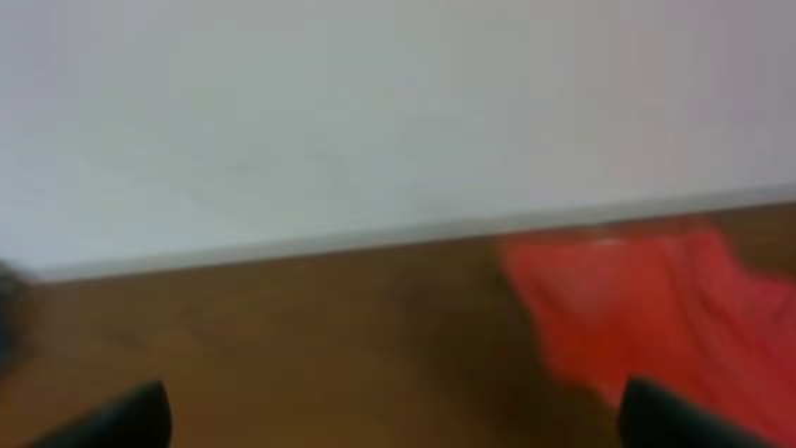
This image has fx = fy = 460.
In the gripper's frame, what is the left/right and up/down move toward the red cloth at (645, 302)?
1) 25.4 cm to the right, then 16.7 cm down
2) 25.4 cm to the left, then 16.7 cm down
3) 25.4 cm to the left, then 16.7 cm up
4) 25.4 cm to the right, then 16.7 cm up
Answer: 1
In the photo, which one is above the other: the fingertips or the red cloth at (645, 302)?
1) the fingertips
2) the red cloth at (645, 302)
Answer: 2
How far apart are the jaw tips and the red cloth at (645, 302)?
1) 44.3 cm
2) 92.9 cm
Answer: 1
